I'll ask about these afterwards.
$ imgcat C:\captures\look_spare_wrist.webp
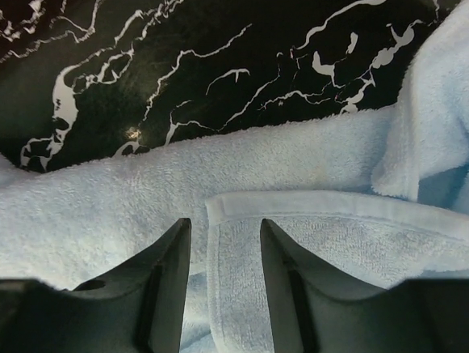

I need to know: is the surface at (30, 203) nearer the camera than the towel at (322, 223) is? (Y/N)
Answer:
Y
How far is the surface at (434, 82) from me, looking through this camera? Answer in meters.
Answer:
Roughly 0.146m from the viewpoint.
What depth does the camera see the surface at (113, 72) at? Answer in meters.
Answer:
It's about 0.183m away.
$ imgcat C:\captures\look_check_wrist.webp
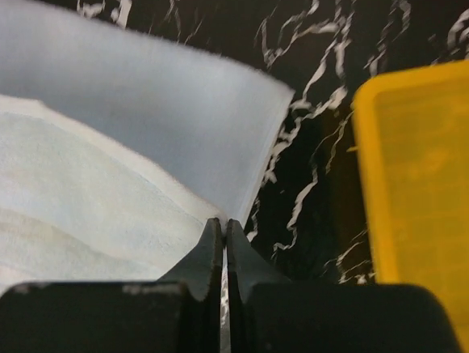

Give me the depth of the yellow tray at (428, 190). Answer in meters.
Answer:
Somewhere near 0.295m.
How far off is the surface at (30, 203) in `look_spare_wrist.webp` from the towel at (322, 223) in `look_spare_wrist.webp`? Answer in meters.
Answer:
~0.149m
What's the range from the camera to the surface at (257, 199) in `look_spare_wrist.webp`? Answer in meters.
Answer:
0.174m or so.
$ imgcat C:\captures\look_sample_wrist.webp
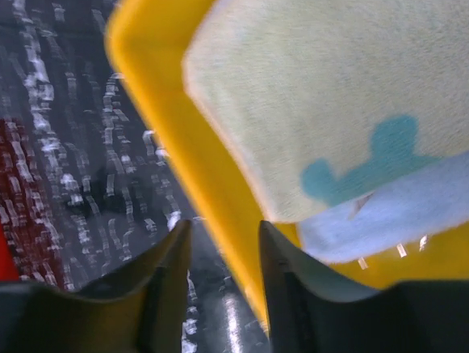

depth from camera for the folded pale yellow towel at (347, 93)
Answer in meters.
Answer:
About 0.150m from the camera.
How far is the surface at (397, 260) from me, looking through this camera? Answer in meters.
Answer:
Maybe 0.192m.
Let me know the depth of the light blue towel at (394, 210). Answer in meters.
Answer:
Roughly 0.165m.
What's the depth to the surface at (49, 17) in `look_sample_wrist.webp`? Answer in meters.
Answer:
I'd estimate 0.330m.
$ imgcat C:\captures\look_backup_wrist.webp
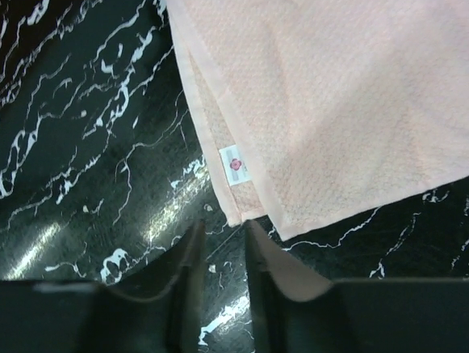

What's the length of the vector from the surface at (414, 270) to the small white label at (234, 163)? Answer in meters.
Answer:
Around 0.146m.
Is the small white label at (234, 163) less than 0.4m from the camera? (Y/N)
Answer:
Y
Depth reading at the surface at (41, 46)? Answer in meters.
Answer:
Somewhere near 0.316m.
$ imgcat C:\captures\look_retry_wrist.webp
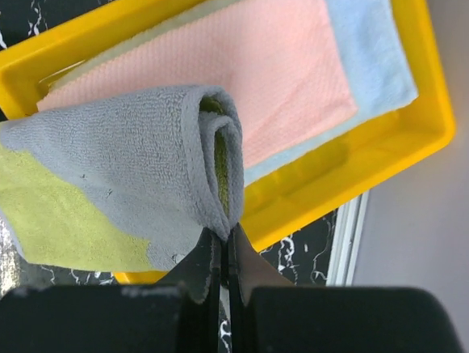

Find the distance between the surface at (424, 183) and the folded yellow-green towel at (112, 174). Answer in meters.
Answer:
roughly 0.348m
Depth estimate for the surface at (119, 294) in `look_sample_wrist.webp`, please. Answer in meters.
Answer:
It's 0.063m away.
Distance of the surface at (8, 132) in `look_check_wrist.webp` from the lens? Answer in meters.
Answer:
Approximately 0.264m.
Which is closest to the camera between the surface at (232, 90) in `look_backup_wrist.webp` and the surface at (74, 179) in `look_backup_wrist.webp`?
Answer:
The surface at (232, 90) in `look_backup_wrist.webp` sits closer.
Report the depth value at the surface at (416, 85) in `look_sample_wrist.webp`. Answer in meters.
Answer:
That's 0.134m.
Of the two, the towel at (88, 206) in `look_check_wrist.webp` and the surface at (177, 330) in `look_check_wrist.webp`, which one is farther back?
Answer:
the towel at (88, 206) in `look_check_wrist.webp`
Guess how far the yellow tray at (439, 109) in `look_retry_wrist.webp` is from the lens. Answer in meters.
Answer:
Depth: 0.328m.
